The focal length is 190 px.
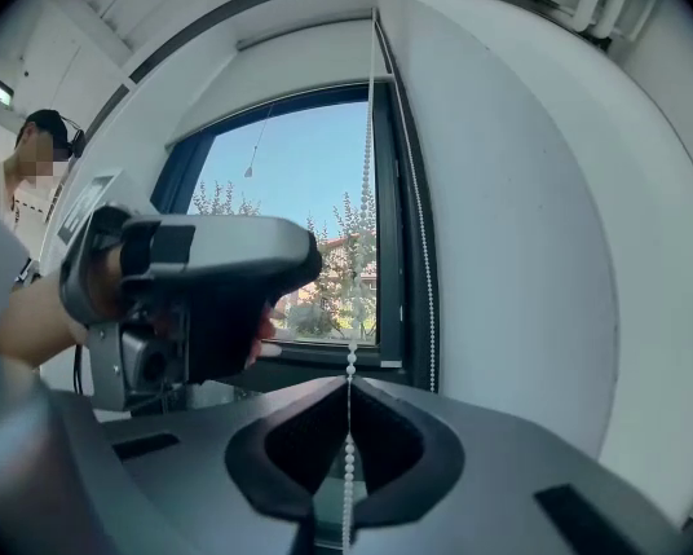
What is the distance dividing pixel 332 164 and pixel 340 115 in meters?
0.184

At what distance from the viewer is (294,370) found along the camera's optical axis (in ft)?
1.024

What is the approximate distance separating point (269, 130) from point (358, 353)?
0.652m

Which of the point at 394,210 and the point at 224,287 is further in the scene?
the point at 394,210

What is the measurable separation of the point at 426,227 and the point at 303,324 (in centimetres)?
28.1

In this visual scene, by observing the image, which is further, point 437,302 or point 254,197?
point 254,197

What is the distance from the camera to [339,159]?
1.393 ft

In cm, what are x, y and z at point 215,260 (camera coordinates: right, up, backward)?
(-6.1, 0.8, -8.1)

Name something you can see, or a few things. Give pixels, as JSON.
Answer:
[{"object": "chain", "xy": [363, 190]}]

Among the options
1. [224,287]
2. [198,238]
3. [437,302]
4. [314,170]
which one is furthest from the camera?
[314,170]

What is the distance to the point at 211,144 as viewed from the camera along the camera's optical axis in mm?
559

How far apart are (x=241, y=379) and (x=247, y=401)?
0.335 m

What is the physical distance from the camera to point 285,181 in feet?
1.453

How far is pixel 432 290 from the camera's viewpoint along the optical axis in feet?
0.841

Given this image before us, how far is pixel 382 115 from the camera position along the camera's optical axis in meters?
0.390

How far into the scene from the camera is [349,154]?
422mm

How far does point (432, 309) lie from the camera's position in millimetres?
251

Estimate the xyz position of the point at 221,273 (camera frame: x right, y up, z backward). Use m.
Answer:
(-0.060, 0.002, -0.085)
